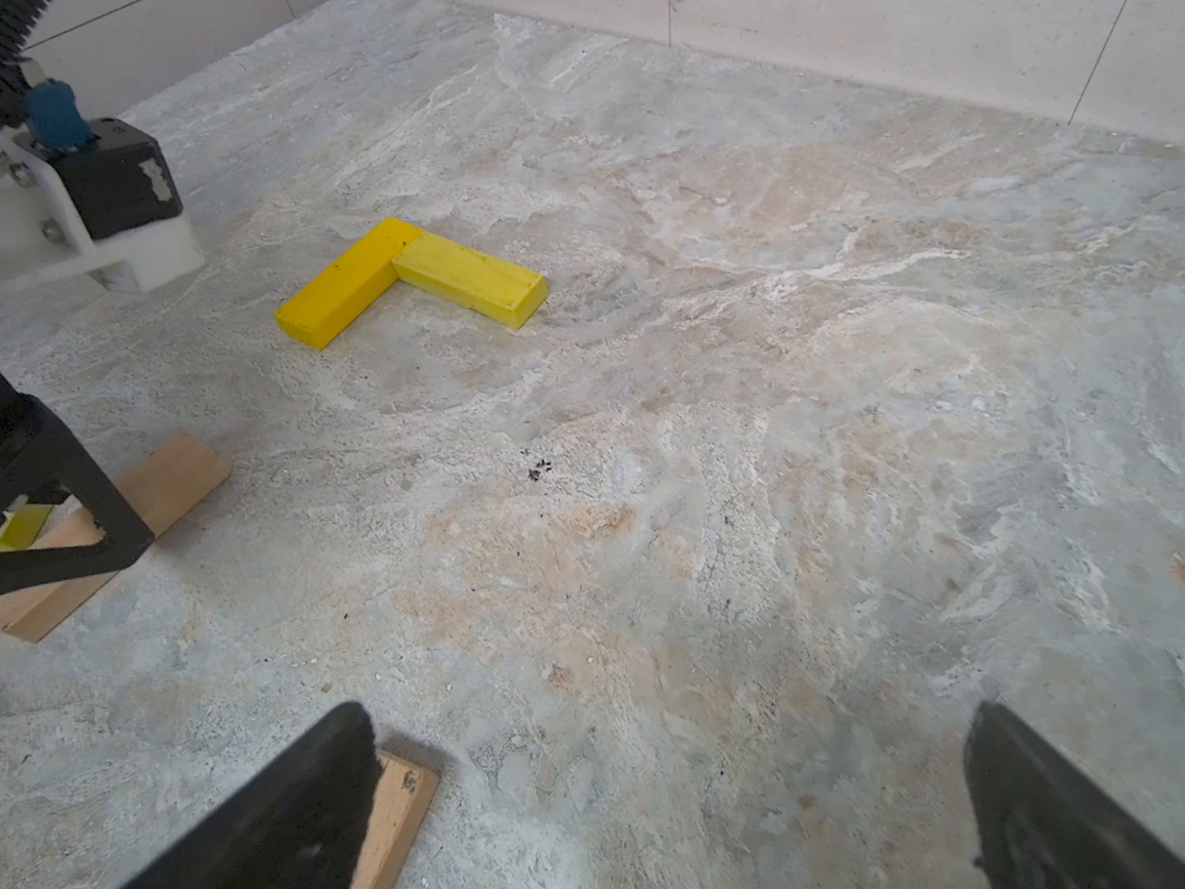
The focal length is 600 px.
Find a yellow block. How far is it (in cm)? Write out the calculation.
Location: (336, 297)
Opposite edges: (292, 336), (414, 226)
Size in pixels = √((414 - 292)² + (336 - 226)²) = 164 px
Real size ≈ 9.0 cm
Distance from the camera = focal length · real size / size in pixels = 600 · 9.0 / 164 = 32.9 cm
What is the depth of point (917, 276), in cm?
33.6
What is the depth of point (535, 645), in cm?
23.1
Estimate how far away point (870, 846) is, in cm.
18.8
